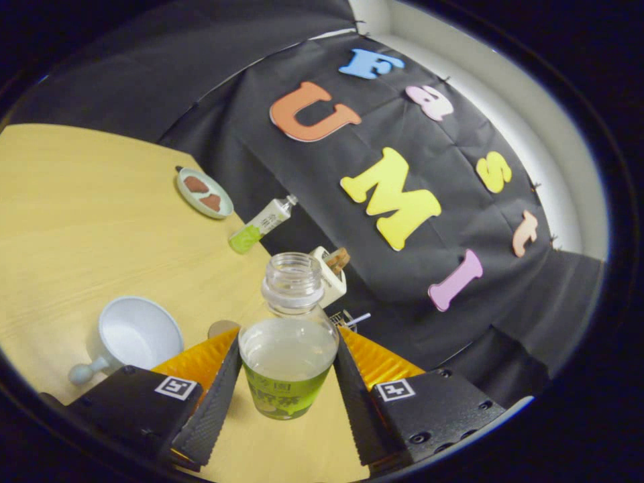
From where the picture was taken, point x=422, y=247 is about 0.729 m away.
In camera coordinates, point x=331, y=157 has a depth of 0.693 m.
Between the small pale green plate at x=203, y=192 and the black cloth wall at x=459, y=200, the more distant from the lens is the black cloth wall.
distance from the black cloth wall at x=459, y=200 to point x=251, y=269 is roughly 0.788 m
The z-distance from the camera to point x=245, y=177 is 0.696 m.
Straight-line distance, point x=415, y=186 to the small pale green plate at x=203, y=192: 0.701 m.
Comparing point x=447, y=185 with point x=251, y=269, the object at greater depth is point x=447, y=185.
